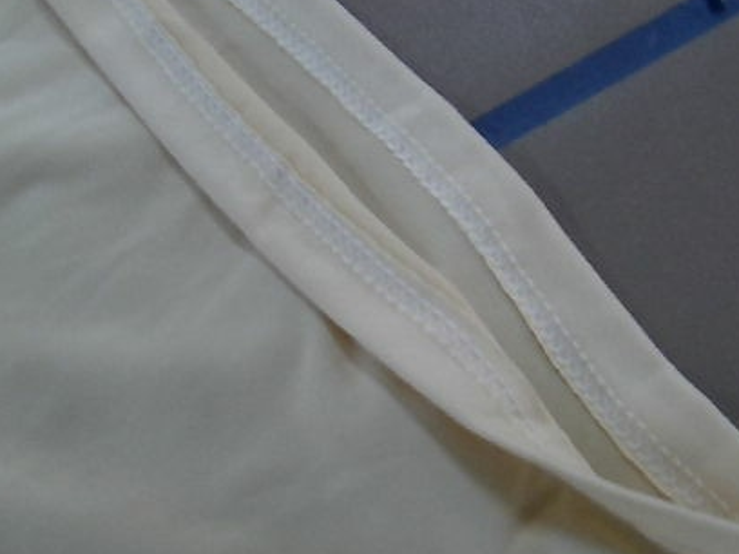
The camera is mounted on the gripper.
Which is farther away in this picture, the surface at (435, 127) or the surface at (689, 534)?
the surface at (435, 127)
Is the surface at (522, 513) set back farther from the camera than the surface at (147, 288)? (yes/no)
no
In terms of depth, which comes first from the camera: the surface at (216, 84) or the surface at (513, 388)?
the surface at (513, 388)
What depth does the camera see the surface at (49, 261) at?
about 22.1 centimetres
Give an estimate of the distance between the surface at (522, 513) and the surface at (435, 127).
about 9.5 centimetres
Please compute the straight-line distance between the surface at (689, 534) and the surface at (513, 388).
about 4.9 centimetres
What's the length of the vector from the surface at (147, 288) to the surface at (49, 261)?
about 2.8 centimetres
